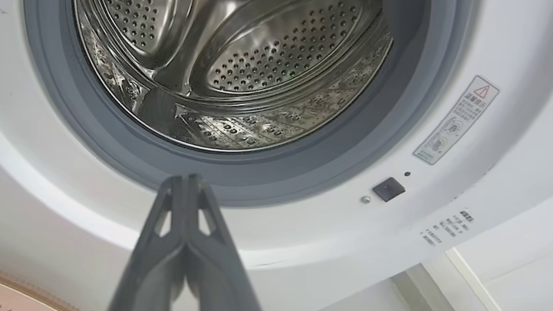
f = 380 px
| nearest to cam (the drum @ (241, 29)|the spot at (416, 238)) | The spot at (416, 238) |
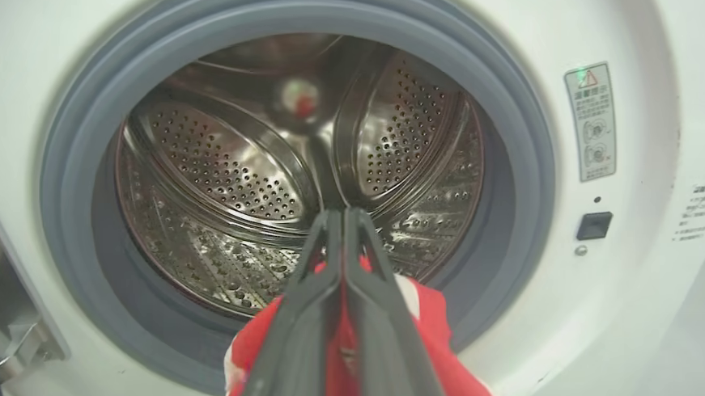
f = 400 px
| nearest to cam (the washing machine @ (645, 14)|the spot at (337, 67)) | The washing machine @ (645, 14) |
